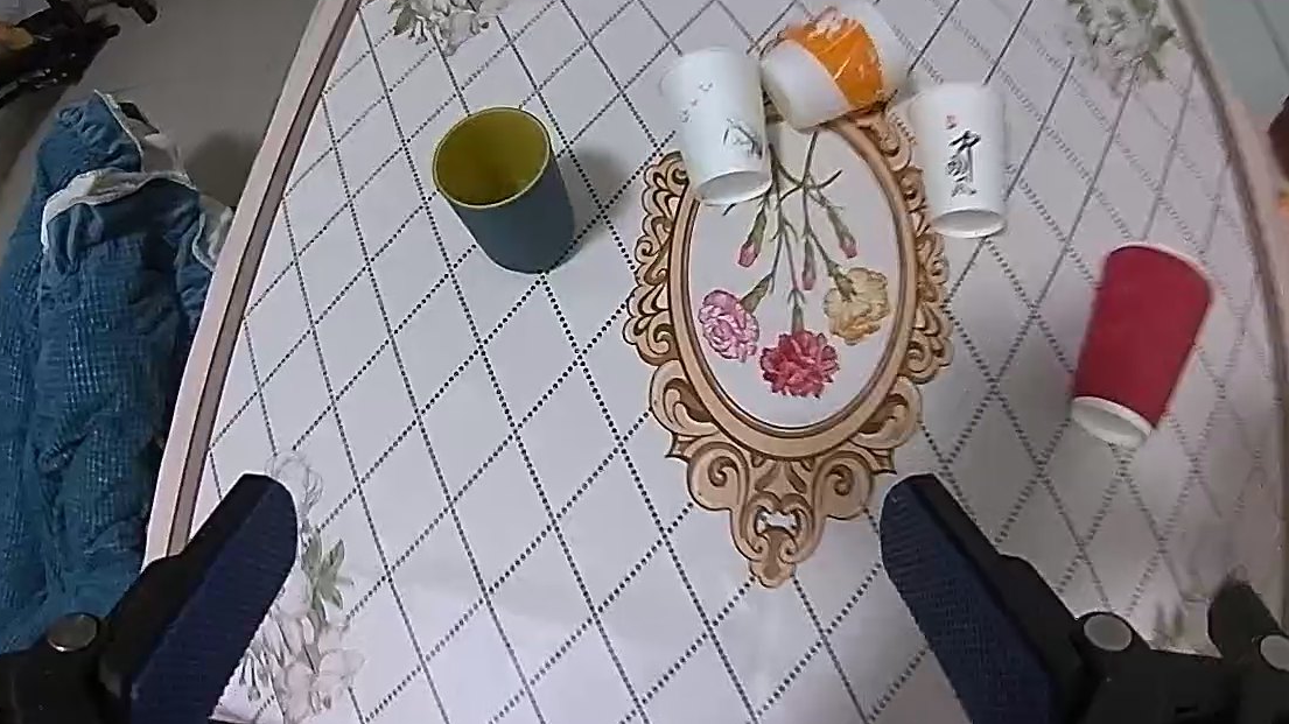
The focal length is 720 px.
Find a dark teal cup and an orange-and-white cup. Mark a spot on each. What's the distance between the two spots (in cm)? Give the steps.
Dark teal cup: pixel (492, 166), depth ≈ 44.0 cm
Orange-and-white cup: pixel (842, 60), depth ≈ 44.0 cm
Gap across the image ≈ 24.1 cm
Depth gap = 44.0 − 44.0 = 0.0 cm
Total distance = √(gap across the image² + depth gap²) = √(24.1² + 0.0²) = 24.1 cm
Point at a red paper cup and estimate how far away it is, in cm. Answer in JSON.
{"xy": [1153, 292], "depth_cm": 33.0}
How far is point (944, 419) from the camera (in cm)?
40.0
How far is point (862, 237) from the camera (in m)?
0.459
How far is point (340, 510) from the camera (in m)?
0.442
